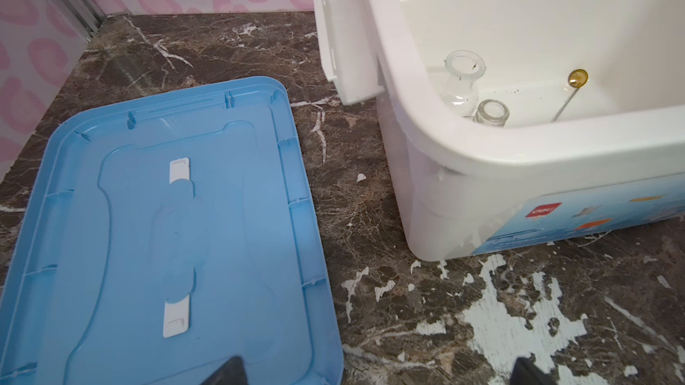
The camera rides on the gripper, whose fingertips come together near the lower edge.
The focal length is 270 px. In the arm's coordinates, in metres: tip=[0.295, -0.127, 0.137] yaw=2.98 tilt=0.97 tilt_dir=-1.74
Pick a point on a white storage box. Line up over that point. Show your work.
White storage box: pixel (545, 149)
Going straight down, the gripper lands at: (369, 376)
Error right in the image ≈ 0.050 m
Error up in the image ≈ 0.054 m
Image right, in the arm's axes = (cos(yaw), sin(yaw)) = (cos(2.98), sin(2.98)) = (-0.987, 0.161)
Image up, in the arm's axes = (-sin(yaw), cos(yaw)) = (-0.161, -0.987)
Move = error right × image right + error up × image up = 0.050 × (-0.987, 0.161) + 0.054 × (-0.161, -0.987) = (-0.058, -0.045) m
Target = tip + move = (0.295, -0.127) + (-0.058, -0.045) = (0.237, -0.172) m
Distance to move = √((-0.058)² + (-0.045)²) = 0.073 m
Lined up before moving (within 0.02 m)? 0.073 ≥ 0.02, so no
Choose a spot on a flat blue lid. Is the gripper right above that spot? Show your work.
Flat blue lid: pixel (163, 247)
Going straight down, the gripper lands at: (369, 376)
Error right in the image ≈ -0.185 m
Error up in the image ≈ 0.096 m
Image right, in the arm's axes = (cos(yaw), sin(yaw)) = (cos(2.98), sin(2.98)) = (-0.987, 0.161)
Image up, in the arm's axes = (-sin(yaw), cos(yaw)) = (-0.161, -0.987)
Move = error right × image right + error up × image up = -0.185 × (-0.987, 0.161) + 0.096 × (-0.161, -0.987) = (0.167, -0.125) m
Target = tip + move = (0.295, -0.127) + (0.167, -0.125) = (0.462, -0.252) m
Distance to move = √(0.167² + (-0.125)²) = 0.209 m
Lined up (within 0.02 m)? 0.209 ≥ 0.02, so no
